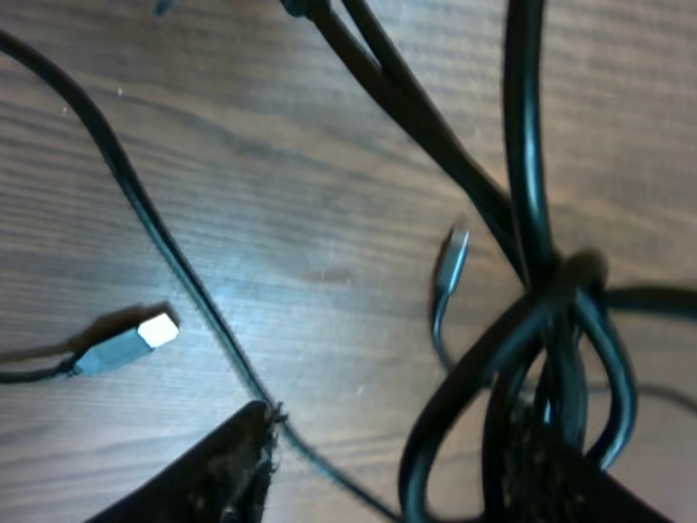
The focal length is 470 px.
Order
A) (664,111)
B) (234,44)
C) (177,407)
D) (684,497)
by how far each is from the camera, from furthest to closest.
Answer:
(684,497), (177,407), (664,111), (234,44)

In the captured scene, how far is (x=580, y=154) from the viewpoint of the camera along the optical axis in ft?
0.68

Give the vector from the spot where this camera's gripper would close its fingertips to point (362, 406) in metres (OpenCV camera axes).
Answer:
(0.000, 0.046, 0.166)

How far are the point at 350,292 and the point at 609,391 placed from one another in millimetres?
191

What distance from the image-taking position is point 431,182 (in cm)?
20.4

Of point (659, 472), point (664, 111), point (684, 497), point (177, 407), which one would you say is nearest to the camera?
point (664, 111)

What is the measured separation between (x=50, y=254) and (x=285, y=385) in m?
0.12

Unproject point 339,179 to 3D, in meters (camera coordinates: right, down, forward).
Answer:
(-0.003, -0.034, 0.197)

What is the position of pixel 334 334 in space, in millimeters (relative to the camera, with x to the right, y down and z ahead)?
(-6, 36, 235)

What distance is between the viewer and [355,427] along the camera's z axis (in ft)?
0.88

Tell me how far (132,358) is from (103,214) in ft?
0.22

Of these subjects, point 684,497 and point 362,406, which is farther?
point 684,497

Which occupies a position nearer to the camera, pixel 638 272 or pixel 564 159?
pixel 564 159

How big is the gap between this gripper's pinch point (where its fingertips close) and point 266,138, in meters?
0.13

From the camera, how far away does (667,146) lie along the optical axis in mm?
212

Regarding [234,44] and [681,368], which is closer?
[234,44]

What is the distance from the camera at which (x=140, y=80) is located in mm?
171

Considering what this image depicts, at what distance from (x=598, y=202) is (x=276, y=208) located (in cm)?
15.4

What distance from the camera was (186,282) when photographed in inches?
8.27

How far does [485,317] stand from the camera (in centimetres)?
24.4

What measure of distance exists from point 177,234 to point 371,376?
12.1 centimetres

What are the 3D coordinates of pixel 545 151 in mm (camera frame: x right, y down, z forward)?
(89, -49, 204)

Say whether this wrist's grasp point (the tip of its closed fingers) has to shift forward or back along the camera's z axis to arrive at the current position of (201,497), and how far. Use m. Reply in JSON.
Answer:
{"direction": "back", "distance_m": 0.032}

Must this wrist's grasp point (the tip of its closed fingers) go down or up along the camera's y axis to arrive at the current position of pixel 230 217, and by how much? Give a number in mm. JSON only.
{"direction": "up", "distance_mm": 52}

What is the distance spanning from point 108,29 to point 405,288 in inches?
6.06

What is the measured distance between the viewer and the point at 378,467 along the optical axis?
287 mm

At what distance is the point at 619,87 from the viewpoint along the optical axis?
0.20 metres
